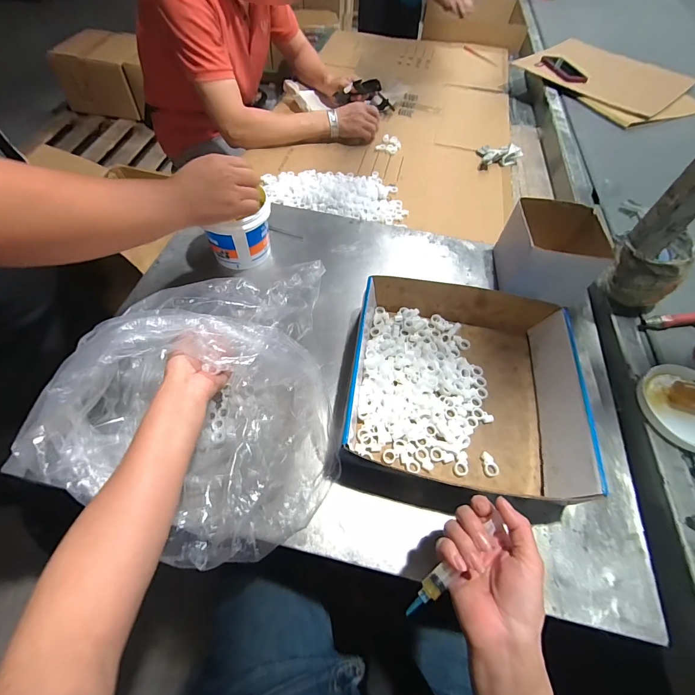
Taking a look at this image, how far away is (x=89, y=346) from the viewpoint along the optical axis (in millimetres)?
386

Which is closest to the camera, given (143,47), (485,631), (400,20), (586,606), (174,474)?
(485,631)

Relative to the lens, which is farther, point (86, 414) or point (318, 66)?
point (318, 66)

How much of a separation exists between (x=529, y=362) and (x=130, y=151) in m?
2.498

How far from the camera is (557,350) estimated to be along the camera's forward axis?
52.7cm

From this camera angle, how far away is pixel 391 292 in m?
0.576

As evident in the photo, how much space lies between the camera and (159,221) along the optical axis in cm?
41.5

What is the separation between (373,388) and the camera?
19.80 inches

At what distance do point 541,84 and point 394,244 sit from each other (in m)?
1.032

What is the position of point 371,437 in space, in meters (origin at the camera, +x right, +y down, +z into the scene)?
(0.032, 0.120, 0.477)

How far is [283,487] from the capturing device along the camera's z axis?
0.433 metres

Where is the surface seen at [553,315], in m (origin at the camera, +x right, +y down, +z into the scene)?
(0.323, -0.051, 0.554)

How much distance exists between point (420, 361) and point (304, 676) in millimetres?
425

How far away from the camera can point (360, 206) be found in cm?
79.9

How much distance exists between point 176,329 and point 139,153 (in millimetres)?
2262

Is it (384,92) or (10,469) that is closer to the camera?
(10,469)

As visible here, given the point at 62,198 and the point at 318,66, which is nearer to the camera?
the point at 62,198

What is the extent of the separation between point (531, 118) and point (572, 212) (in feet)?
2.671

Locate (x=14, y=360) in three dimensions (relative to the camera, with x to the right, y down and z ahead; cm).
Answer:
(-46.1, 1.7, 48.9)

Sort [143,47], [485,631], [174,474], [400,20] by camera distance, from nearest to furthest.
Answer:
[485,631] < [174,474] < [143,47] < [400,20]

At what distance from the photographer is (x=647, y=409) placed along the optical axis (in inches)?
20.31

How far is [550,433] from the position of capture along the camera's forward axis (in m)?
0.494

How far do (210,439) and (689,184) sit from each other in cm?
76.3
